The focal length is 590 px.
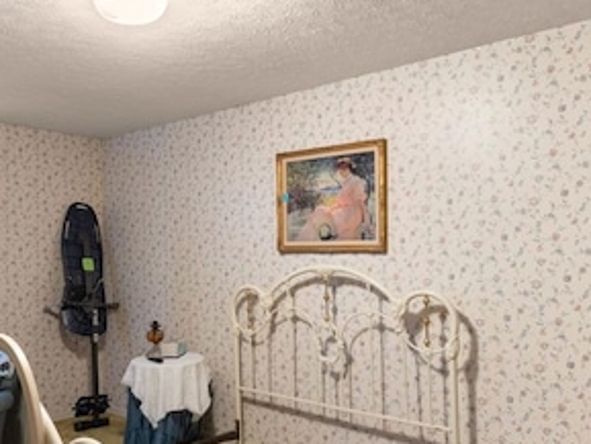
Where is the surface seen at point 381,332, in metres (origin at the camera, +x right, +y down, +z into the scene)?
(0.48, 0.66, 3.57)

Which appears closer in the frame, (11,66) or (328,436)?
(11,66)

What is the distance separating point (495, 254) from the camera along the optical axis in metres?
3.23

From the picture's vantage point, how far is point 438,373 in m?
3.35

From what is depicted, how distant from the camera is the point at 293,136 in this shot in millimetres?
3978

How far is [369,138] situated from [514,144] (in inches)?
32.2

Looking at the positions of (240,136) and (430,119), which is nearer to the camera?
(430,119)

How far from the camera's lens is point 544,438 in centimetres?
305

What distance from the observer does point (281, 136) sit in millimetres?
4032

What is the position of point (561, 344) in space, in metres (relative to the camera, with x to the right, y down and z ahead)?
(1.24, 0.59, 3.03)

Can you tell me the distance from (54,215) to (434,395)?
3.28 metres

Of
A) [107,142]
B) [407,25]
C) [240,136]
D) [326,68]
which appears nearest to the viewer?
[407,25]

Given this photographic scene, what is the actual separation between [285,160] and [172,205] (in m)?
1.15

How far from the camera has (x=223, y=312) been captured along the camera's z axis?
14.0 ft

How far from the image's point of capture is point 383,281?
3578 mm

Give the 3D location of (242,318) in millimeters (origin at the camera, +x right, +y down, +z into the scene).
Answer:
(-401, 685, 4140)

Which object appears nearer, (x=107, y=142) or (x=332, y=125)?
(x=332, y=125)

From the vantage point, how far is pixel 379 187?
3.59 meters

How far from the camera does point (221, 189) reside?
14.2ft

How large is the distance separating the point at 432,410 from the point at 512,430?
1.32ft

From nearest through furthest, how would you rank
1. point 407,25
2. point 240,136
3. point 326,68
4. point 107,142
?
point 407,25, point 326,68, point 240,136, point 107,142

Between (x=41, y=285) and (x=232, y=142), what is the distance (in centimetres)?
200

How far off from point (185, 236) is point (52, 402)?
1.80 m
